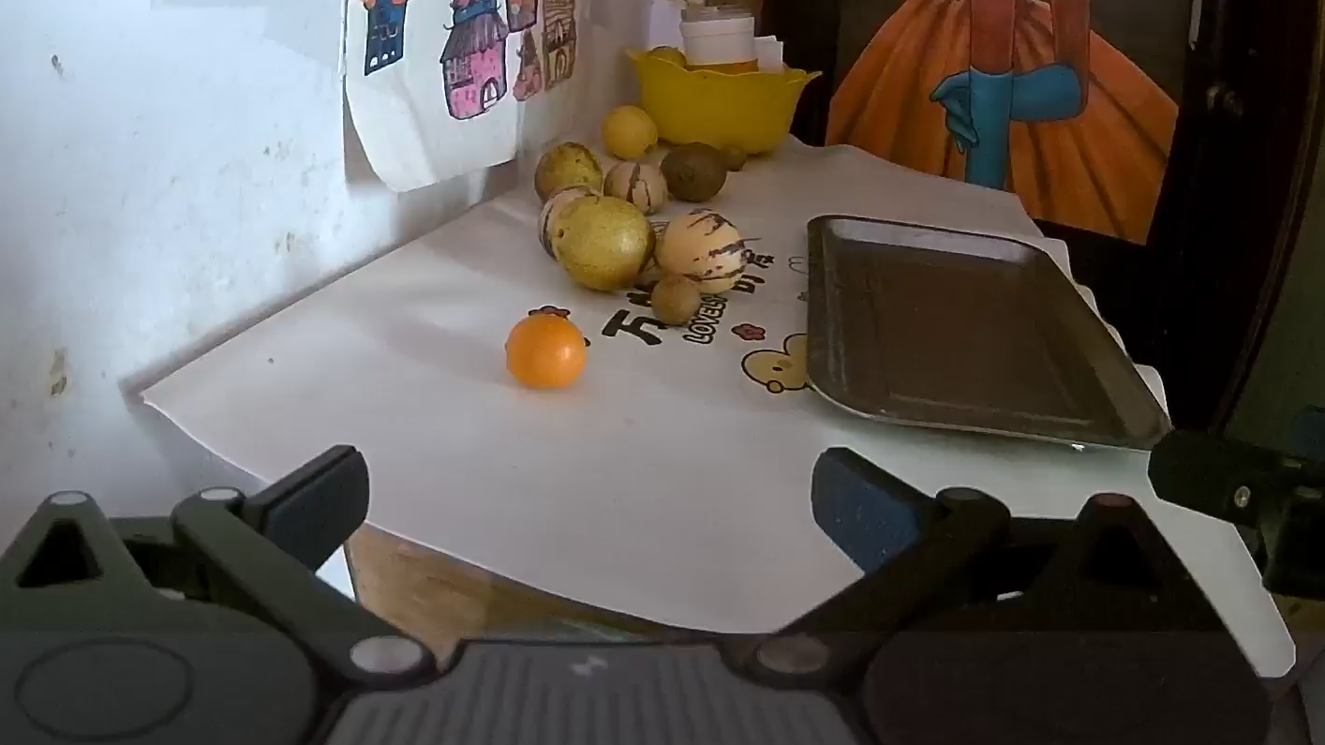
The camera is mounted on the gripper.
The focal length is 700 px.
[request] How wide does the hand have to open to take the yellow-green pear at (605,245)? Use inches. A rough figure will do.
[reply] 2 in.
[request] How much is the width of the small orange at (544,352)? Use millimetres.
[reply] 36 mm.
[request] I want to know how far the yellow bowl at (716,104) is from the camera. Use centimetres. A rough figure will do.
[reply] 69 cm.
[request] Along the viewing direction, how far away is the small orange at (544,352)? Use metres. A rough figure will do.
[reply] 0.29 m.
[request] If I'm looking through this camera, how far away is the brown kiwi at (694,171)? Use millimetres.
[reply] 565 mm.
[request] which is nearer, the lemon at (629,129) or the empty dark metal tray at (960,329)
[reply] The empty dark metal tray.
